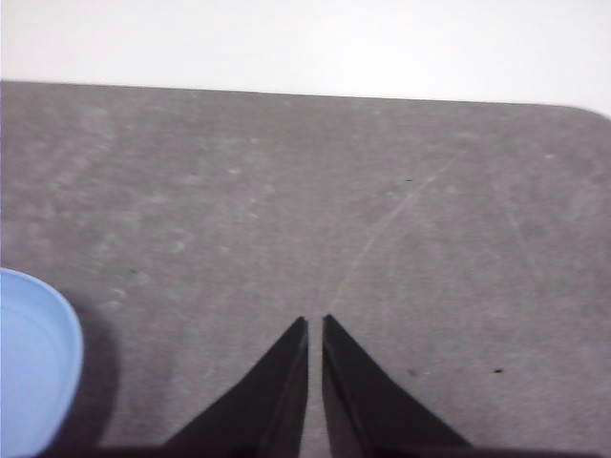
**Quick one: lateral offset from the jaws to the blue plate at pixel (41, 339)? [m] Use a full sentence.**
Lining my fingers up with the blue plate at pixel (41, 339) takes a sideways move of 0.160 meters to the left.

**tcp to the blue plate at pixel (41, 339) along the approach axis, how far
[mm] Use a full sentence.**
The approach depth from the fingertips to the blue plate at pixel (41, 339) is about 109 millimeters.

